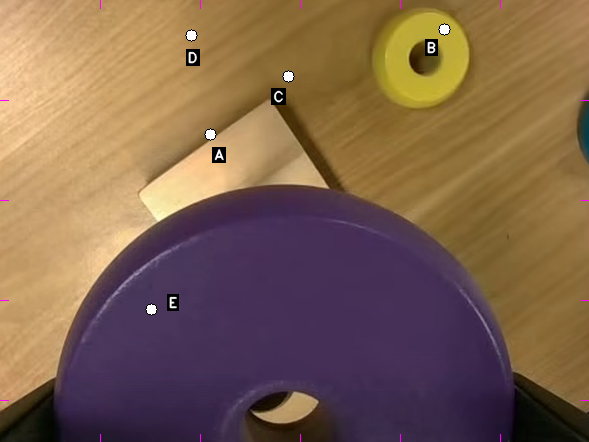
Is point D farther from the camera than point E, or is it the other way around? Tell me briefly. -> Point D is more distant.
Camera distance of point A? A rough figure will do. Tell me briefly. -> 10 in.
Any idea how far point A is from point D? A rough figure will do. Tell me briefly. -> Approximately 2 in.
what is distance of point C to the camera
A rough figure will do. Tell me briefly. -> Around 10 in.
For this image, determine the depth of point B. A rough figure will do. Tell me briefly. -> Looks like 10 in.
